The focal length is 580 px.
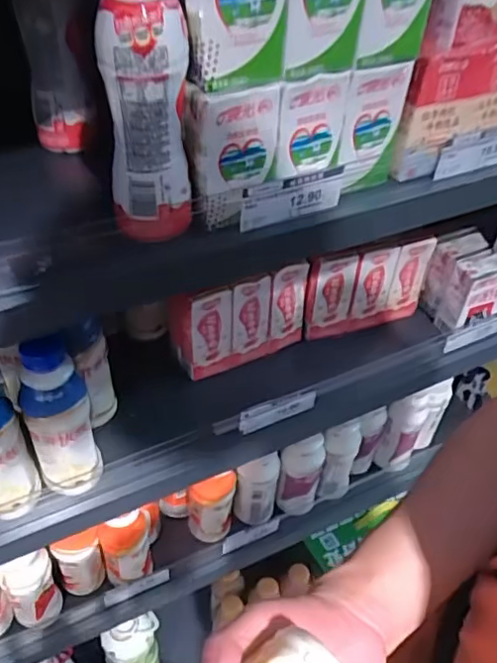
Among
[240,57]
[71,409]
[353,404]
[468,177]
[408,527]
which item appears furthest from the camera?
[353,404]

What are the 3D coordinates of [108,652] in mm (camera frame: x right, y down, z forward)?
(-225, 517, 885)

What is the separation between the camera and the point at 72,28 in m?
0.540

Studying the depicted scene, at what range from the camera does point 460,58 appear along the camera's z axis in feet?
1.789

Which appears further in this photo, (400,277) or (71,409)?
(400,277)

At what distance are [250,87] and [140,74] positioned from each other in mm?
97

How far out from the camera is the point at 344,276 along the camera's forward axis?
2.600ft

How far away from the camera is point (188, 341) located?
2.423 feet

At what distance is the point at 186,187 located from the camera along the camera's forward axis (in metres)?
0.474

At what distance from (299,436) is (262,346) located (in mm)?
130

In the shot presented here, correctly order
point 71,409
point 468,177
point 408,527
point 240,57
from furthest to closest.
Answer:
point 468,177 > point 71,409 > point 240,57 > point 408,527

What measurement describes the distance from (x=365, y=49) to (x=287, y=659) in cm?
44.9

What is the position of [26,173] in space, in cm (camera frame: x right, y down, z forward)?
(-23.0, -16.2, 60.3)

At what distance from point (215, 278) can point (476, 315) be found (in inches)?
18.64

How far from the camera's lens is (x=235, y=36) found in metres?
0.441

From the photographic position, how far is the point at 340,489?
0.960 m

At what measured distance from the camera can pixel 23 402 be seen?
531 mm

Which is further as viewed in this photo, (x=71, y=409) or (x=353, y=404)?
(x=353, y=404)

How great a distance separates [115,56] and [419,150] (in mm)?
305

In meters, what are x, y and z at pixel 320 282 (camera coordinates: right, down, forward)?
(0.092, -0.061, 0.783)

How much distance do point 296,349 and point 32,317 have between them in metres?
0.452

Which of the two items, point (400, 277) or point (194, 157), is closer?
point (194, 157)

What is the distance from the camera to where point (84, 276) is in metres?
0.458
